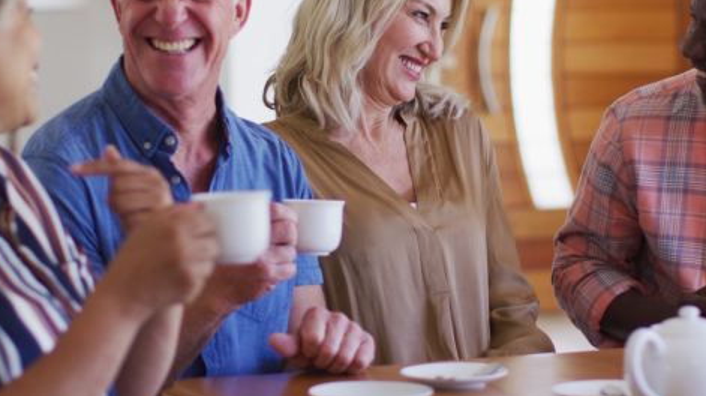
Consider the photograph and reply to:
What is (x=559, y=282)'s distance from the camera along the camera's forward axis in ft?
9.52

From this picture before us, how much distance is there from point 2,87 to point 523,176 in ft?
15.6

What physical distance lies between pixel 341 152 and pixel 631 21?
3798mm

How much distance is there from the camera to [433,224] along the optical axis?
2821mm

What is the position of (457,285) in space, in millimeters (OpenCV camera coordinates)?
(198, 166, 2838)

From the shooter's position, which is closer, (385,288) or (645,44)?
(385,288)

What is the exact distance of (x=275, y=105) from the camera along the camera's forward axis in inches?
117

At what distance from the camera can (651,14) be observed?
639 centimetres

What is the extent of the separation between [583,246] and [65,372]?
1659mm

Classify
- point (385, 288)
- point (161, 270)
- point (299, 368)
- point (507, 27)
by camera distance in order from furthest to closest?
1. point (507, 27)
2. point (385, 288)
3. point (299, 368)
4. point (161, 270)

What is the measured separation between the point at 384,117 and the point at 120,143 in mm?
745

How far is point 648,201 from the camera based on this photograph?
2.84 meters

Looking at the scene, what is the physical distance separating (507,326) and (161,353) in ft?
4.13

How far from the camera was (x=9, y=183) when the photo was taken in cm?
169

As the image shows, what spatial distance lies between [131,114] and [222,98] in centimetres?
18

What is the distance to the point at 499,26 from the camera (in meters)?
6.11

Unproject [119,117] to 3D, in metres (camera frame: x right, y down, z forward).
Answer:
(-0.37, -0.13, 2.38)

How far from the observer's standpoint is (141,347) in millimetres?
1769

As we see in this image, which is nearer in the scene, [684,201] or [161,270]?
[161,270]

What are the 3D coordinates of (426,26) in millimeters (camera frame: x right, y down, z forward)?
(146, -341, 2969)

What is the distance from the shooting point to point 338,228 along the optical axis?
2.09 metres

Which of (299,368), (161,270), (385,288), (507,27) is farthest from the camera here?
(507,27)

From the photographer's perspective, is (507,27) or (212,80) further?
(507,27)
